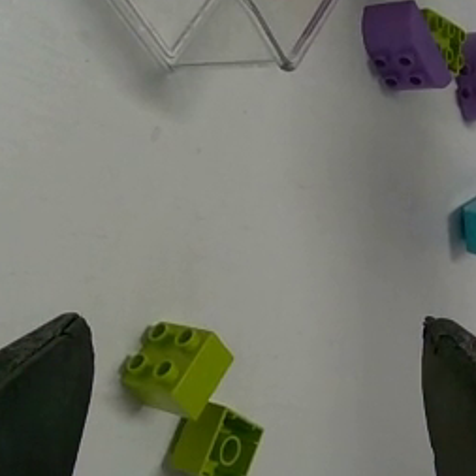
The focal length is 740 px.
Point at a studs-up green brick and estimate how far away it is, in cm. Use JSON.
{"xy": [179, 364], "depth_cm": 29.5}
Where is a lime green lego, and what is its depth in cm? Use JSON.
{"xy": [213, 448], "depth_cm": 32.7}
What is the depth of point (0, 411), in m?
0.102
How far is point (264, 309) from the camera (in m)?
0.374
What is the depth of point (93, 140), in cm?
28.5
